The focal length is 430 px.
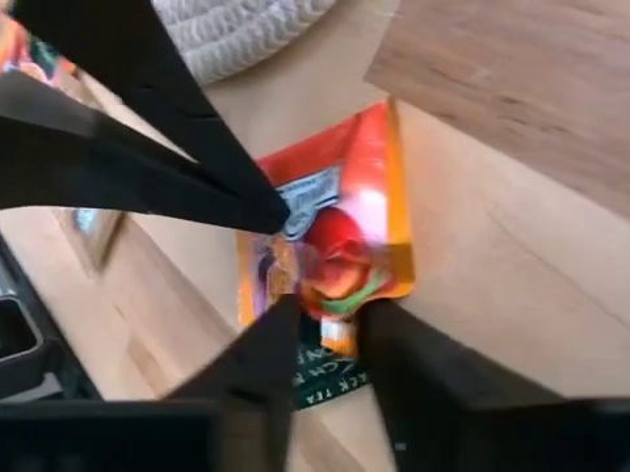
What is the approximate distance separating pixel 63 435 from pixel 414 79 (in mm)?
83

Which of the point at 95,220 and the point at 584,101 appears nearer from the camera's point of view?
the point at 584,101

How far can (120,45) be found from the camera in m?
0.083

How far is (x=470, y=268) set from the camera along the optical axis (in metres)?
0.084

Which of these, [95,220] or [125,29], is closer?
[125,29]

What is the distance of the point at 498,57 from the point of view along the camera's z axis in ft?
0.254

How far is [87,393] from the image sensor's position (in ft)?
0.623

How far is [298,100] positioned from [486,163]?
4.9 cm

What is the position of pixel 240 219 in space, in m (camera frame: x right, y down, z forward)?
(-0.019, -0.004, 0.109)

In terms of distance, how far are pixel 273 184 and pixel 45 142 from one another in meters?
0.054

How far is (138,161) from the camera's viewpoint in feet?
0.299

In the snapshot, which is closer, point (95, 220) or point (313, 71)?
point (313, 71)

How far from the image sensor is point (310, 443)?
0.367 feet

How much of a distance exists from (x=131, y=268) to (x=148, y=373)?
0.040 meters

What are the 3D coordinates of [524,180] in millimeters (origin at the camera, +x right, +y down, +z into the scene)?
(37, -10, 77)

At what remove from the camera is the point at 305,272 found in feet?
0.353

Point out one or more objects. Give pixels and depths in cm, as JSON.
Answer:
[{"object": "sachet", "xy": [330, 264], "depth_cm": 10.3}]

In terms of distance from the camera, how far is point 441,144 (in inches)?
3.35
